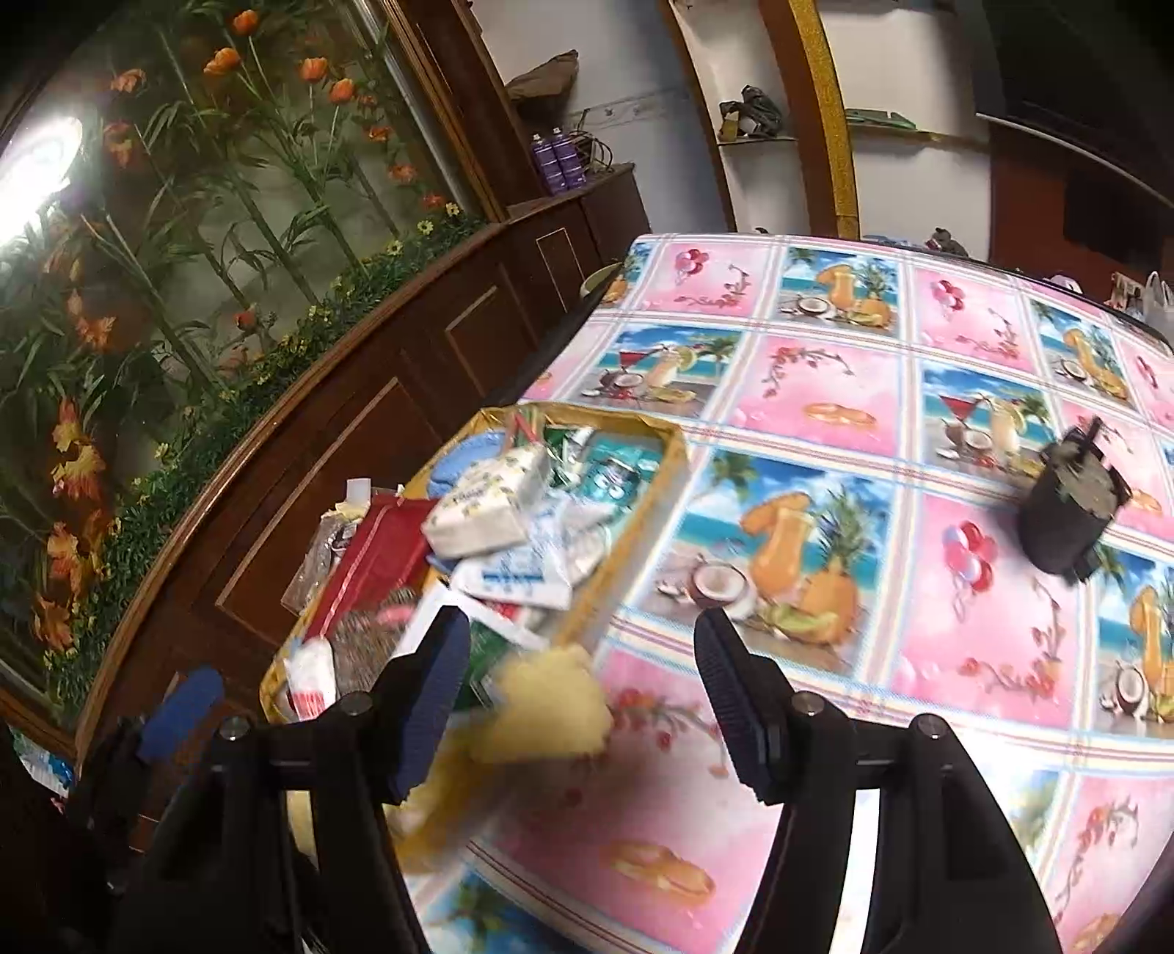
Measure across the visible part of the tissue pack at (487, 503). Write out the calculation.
Physical size ≈ 6.9 cm
Edge pixels: (422, 523), (548, 486)
Apparent size = √((548 - 422)² + (523 - 486)²) = 131 px
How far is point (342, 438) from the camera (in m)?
0.900
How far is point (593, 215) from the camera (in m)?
1.231
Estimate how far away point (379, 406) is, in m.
0.966
